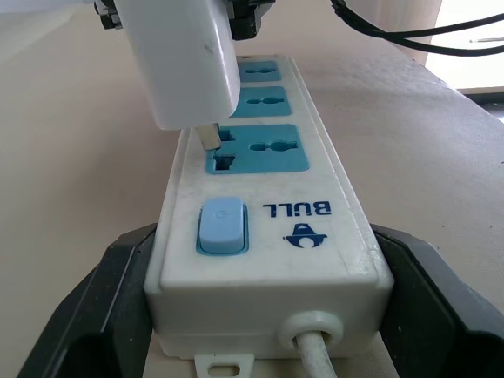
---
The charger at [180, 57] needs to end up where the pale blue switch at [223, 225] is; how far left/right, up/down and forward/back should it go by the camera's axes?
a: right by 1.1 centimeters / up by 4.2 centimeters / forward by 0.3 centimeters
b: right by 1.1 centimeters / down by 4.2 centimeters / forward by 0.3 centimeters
b: right by 1.1 centimeters / down by 4.2 centimeters / forward by 0.3 centimeters
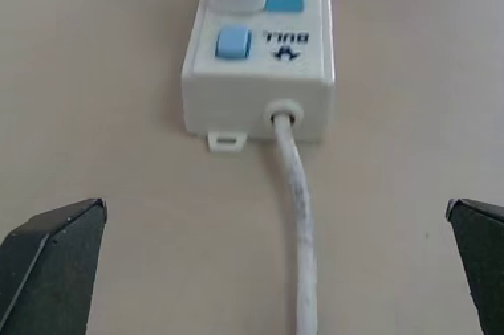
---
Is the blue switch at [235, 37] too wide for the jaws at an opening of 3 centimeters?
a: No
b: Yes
a: No
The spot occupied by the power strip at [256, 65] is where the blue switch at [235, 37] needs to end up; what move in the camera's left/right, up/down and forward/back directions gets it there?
Right by 0.8 centimeters / down by 1.2 centimeters / back by 0.6 centimeters.
